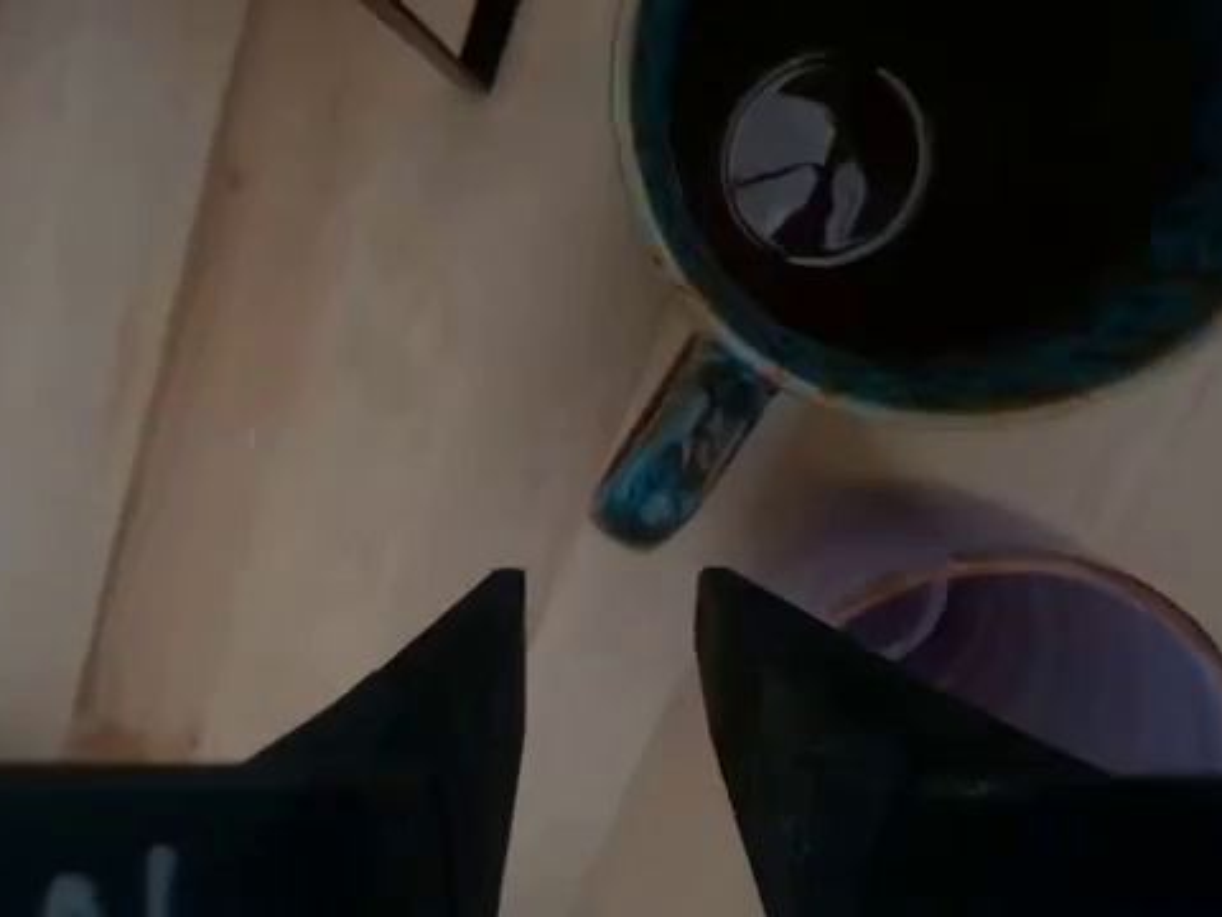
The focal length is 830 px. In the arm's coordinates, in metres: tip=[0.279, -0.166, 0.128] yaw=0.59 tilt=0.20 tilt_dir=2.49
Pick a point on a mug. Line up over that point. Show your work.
Mug: pixel (966, 192)
Going straight down, the gripper lands at: (618, 548)
Offset right in the picture ≈ 0.086 m
Offset up in the picture ≈ 0.070 m
Picture right, in the arm's axes = (cos(yaw), sin(yaw)) = (cos(0.59), sin(0.59)) = (0.831, 0.556)
Picture up, in the arm's axes = (-sin(yaw), cos(yaw)) = (-0.556, 0.831)
Move = offset right × picture right + offset up × picture up = 0.086 × (0.831, 0.556) + 0.070 × (-0.556, 0.831) = (0.033, 0.106) m
Target = tip + move = (0.279, -0.166) + (0.033, 0.106) = (0.312, -0.060) m
Distance to move = √(0.033² + 0.106²) = 0.111 m
Lined up before the move (within 0.02 m)? 0.111 ≥ 0.02, so no
